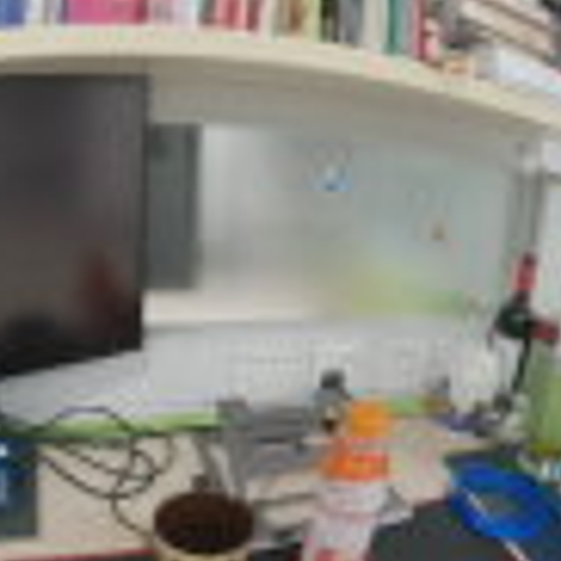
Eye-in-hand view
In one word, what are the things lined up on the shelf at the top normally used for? Reading
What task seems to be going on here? No clear task is visible; the camera is just looking at a cluttered workspace.
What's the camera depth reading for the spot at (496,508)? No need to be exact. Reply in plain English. The scene depth at the spot at (496,508) is 641 mm.
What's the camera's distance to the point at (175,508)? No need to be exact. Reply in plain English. The distance between the lens and the point at (175,508) is 450 mm.
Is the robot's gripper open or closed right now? No gripper is clearly visible
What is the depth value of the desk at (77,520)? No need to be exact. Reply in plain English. The range from the camera to the desk at (77,520) is 535 mm.
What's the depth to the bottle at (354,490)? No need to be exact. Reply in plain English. Relative to the camera, the bottle at (354,490) sits at a depth of 452 mm.
